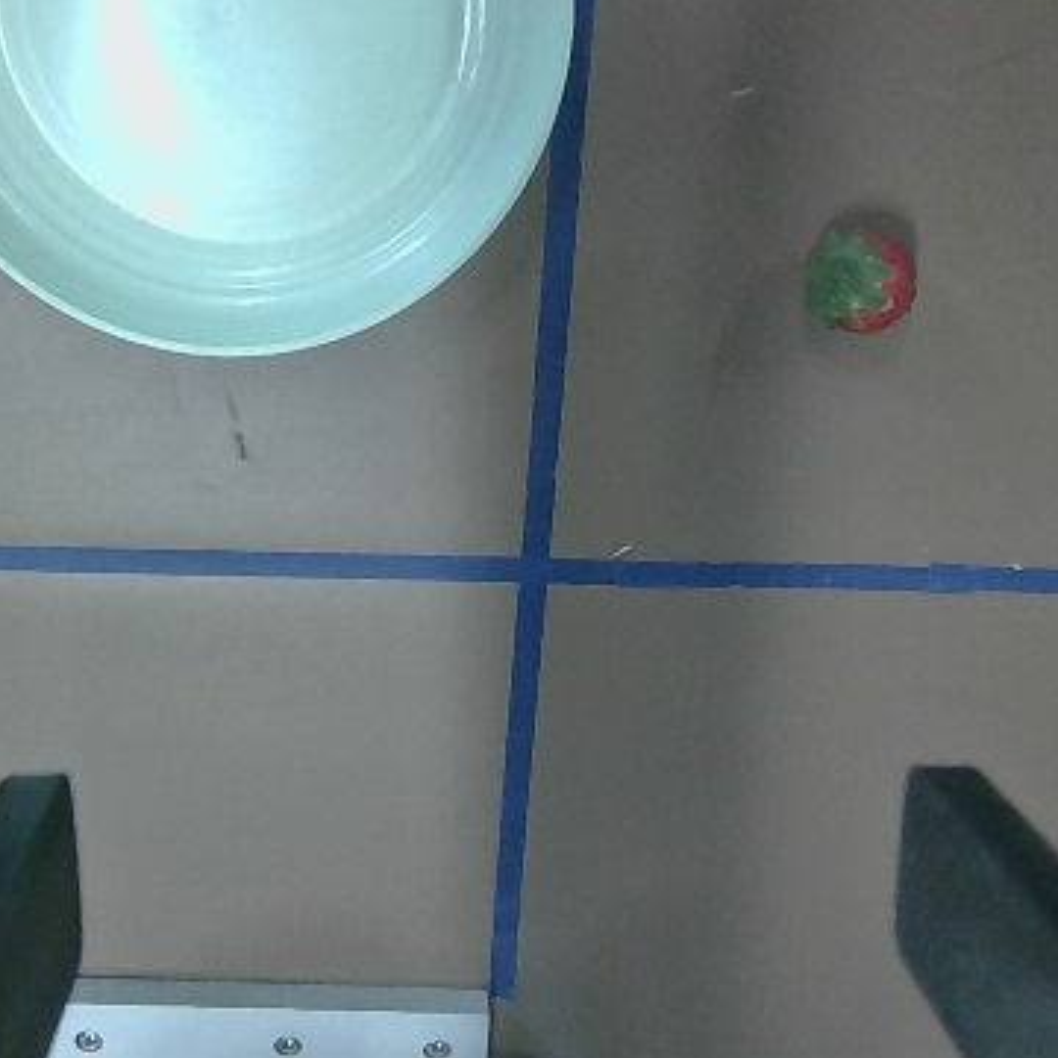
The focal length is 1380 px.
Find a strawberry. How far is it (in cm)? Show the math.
Position in the image: (865, 277)
Endpoints: (806, 282), (915, 282)
Size in pixels = 915 - 806 = 109 px
Physical size ~ 3.1 cm
Distance from the camera = focal length * physical size / size in pixels = 1380 * 3.1 / 109 = 39.2 cm
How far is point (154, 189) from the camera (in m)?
0.42
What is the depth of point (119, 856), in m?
0.53
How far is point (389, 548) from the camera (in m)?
0.47
